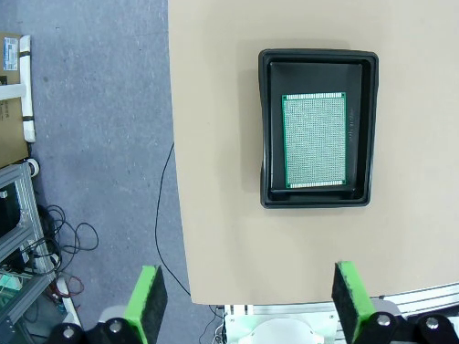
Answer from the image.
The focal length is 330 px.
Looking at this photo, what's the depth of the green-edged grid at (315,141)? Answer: approximately 40.6 cm
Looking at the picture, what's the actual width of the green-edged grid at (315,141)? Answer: approximately 7.9 cm
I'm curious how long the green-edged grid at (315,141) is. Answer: approximately 12.0 cm
